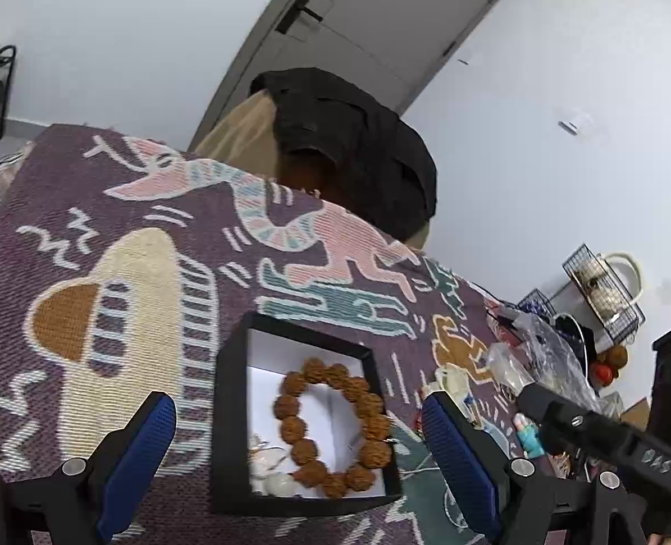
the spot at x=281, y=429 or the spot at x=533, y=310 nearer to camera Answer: spot at x=281, y=429
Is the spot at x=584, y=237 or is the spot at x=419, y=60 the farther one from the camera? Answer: spot at x=419, y=60
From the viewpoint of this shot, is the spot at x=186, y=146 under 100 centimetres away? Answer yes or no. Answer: No
